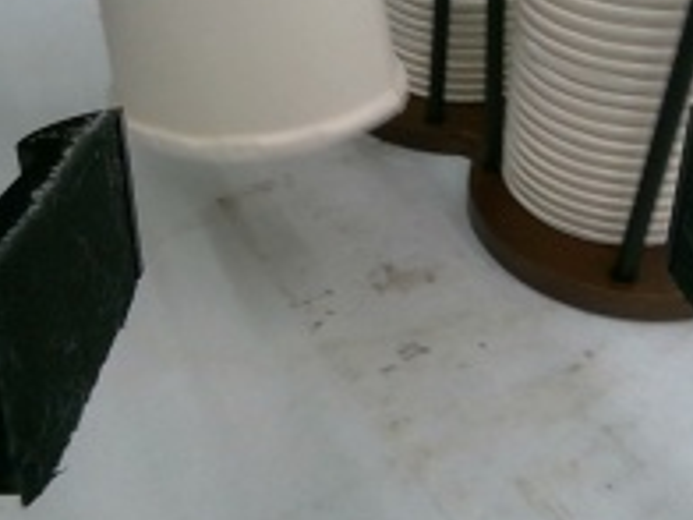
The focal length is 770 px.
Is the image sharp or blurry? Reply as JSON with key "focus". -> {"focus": "blurry"}
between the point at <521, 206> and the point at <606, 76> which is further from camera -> the point at <521, 206>
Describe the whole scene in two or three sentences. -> A pale, stained surface holds stacks of off-white cups on round brown bases with black posts. Another off-white cup is near the camera at the top, upside down with its rim facing downward. Dark gripper parts show at the edges of the view.
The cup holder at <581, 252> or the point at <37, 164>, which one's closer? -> Should be the point at <37, 164>.
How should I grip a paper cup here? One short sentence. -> Hold it gently around its sides so it doesn't get crushed.
